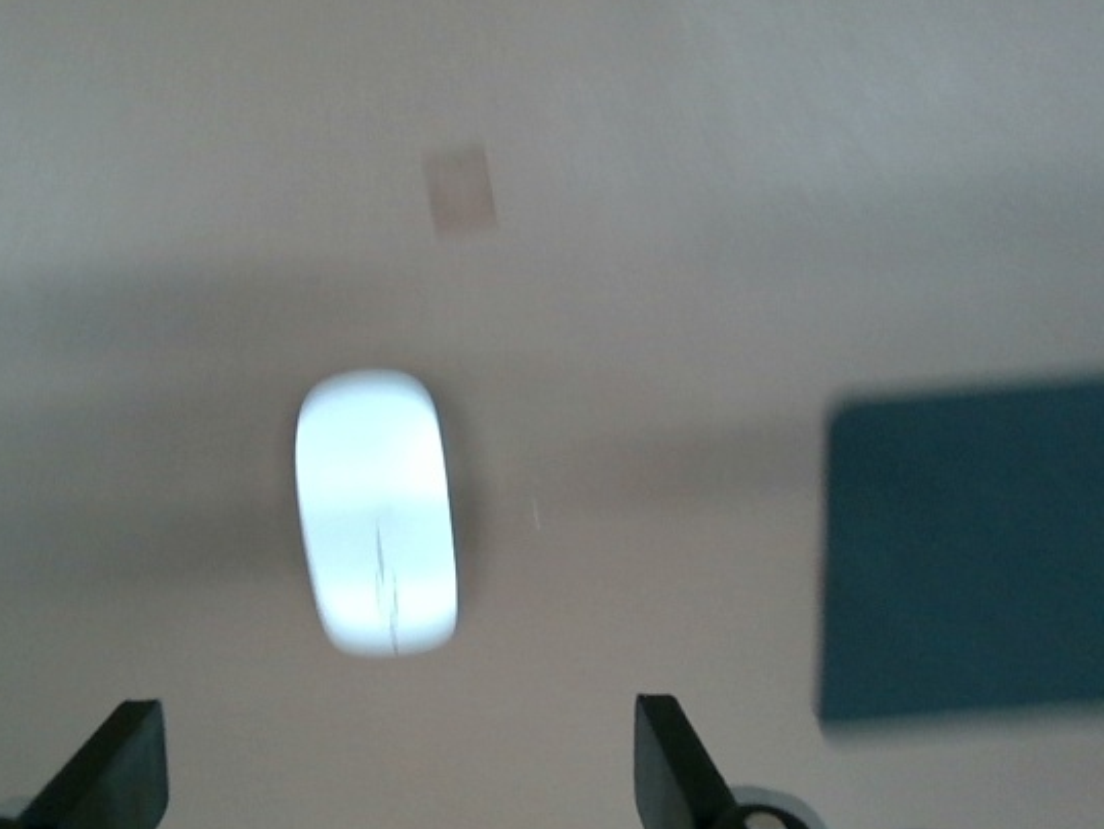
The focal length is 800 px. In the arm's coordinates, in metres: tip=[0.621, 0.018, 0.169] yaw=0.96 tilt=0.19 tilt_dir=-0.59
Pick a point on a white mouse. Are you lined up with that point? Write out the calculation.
White mouse: pixel (372, 472)
Where the gripper would land: (425, 456)
Error right in the picture: about -0.021 m
Error up in the picture: about -0.006 m
Picture right, in the arm's axes = (cos(yaw), sin(yaw)) = (cos(0.96), sin(0.96)) = (0.574, 0.819)
Picture up, in the arm's axes = (-sin(yaw), cos(yaw)) = (-0.819, 0.574)
Move = error right * picture right + error up * picture up = -0.021 * (0.574, 0.819) + (-0.006) * (-0.819, 0.574) = (-0.007, -0.021) m
New position = tip + move = (0.621, 0.018) + (-0.007, -0.021) = (0.614, -0.003) m
Distance to move = sqrt((-0.007)^2 + (-0.021)^2) = 0.022 m
Lined up (within 0.02 m)? 0.022 >= 0.02, so no
